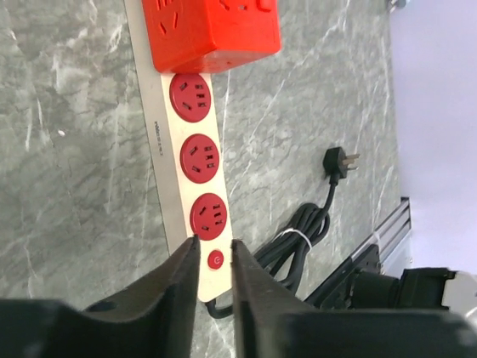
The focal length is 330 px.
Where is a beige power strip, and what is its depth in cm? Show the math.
Pixel: (167, 129)
Edges: (151, 153), (218, 141)
Apparent size = √((218 - 151)² + (153 - 141)²) = 68 px
True size ≈ 5.2 cm
Depth = focal length × true size / apparent size = 330 × 5.2 / 68 = 25.2 cm
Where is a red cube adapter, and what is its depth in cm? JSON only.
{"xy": [196, 36], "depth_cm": 17.9}
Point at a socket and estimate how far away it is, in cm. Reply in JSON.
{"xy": [189, 88], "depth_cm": 23.5}
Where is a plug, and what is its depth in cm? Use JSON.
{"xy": [336, 161], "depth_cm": 42.0}
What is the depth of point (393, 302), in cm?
41.9
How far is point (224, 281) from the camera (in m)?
0.274
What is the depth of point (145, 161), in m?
0.249
